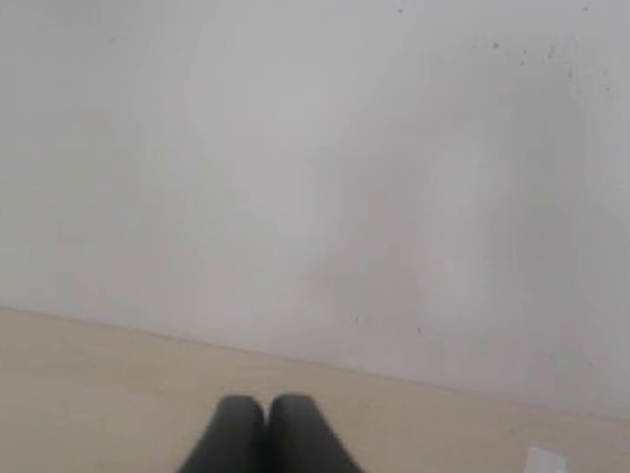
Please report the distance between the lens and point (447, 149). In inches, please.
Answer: Around 21.7 in.
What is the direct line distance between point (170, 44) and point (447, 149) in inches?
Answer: Around 7.4 in.
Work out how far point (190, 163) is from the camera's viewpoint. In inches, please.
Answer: Around 22.0 in.
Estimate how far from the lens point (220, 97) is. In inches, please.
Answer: Around 21.4 in.
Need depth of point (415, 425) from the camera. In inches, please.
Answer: Around 21.4 in.
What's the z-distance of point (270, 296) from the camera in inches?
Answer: Around 23.2 in.
